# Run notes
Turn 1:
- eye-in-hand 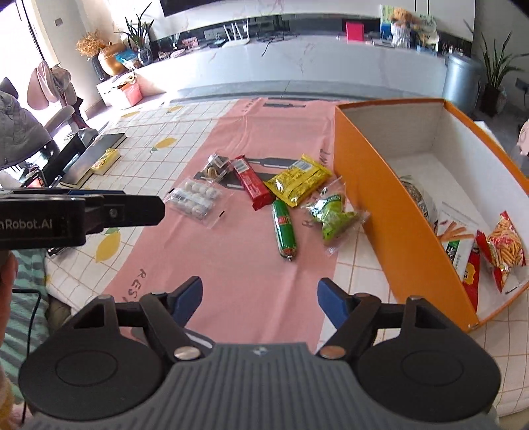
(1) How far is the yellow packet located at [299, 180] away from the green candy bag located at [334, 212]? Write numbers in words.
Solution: Ten centimetres.
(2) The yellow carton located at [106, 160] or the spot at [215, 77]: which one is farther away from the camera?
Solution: The spot at [215, 77].
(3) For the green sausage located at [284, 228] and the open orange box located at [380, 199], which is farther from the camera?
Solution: The green sausage.
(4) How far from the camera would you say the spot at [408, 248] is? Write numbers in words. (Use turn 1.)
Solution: Twenty centimetres.
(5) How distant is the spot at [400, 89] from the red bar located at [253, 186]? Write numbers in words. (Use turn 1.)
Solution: One hundred sixty-two centimetres.
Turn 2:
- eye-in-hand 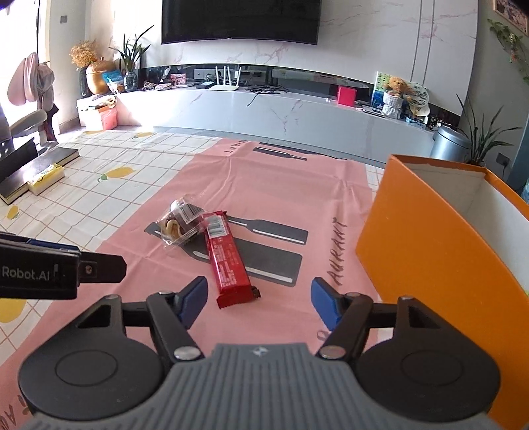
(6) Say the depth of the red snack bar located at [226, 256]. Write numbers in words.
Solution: Twenty-one centimetres.
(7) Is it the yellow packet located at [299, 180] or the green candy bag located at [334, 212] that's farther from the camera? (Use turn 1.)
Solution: The yellow packet.
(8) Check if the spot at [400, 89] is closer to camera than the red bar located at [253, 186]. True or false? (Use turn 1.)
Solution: False.
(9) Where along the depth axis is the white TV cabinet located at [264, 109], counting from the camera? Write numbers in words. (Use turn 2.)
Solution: One hundred fifty-three centimetres.
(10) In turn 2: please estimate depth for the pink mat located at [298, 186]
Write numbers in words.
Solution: Thirty-five centimetres.
